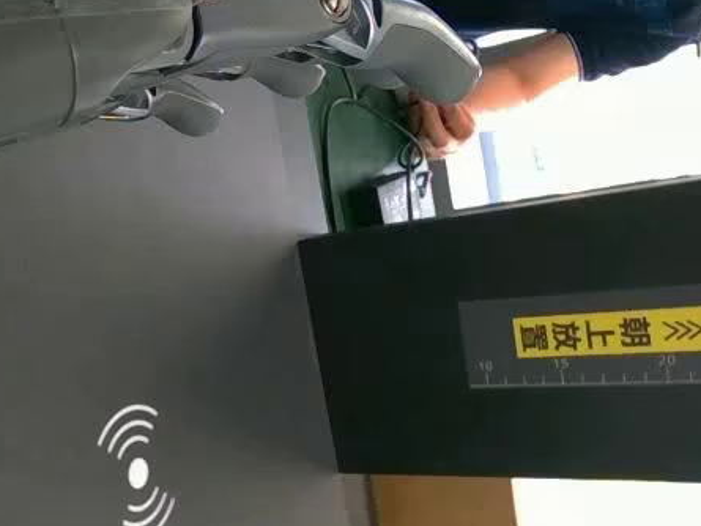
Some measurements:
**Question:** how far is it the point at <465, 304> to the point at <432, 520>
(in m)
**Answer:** about 0.190 m

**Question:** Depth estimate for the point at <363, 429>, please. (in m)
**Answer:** about 0.417 m

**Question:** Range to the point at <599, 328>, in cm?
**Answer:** about 35.4 cm

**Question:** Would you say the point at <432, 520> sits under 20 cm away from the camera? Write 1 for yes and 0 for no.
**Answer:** 0

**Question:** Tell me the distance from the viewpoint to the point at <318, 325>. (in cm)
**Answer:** about 42.2 cm

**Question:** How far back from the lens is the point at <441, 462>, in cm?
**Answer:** about 39.8 cm

